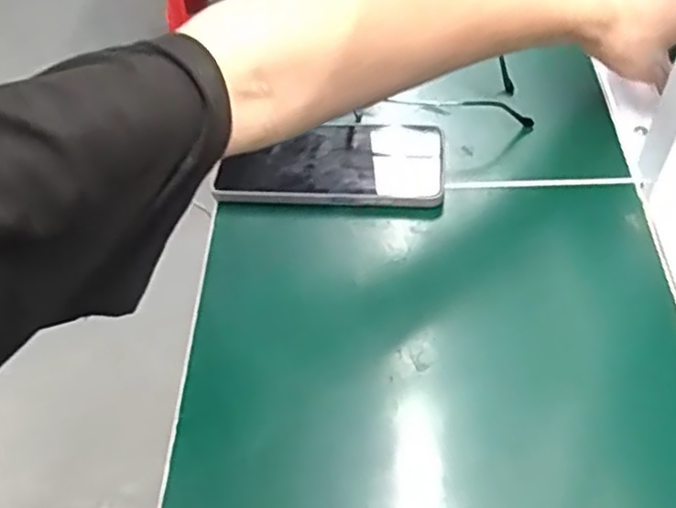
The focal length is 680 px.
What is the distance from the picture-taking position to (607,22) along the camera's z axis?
1.441 ft

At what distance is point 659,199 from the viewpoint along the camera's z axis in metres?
0.451

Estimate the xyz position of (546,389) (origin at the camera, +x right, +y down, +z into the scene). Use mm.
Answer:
(175, 114, 574)

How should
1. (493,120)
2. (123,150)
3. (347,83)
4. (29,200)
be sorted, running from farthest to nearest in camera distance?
(493,120)
(347,83)
(123,150)
(29,200)

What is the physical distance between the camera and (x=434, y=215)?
480 mm

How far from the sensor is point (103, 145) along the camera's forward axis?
10.00 inches

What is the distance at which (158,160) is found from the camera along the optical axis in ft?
0.900

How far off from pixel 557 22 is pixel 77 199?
304 mm

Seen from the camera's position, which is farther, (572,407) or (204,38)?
(572,407)

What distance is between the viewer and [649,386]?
545 mm

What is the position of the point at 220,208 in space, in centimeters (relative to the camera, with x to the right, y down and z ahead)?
(-8.6, -3.3, 50.0)

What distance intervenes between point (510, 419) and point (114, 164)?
43.4 cm

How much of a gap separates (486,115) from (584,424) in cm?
26.6

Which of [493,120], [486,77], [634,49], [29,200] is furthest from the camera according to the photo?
[486,77]

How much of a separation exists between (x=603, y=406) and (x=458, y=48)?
13.14 inches

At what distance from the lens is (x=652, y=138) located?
0.455 meters

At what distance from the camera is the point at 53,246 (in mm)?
249

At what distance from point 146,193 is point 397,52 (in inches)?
6.15

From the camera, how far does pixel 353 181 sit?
0.491 meters

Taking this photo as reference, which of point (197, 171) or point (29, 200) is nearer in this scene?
point (29, 200)

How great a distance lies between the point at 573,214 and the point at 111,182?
365 millimetres

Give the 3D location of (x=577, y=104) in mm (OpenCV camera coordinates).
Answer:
(189, -118, 540)

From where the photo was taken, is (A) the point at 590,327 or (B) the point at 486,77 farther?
(B) the point at 486,77
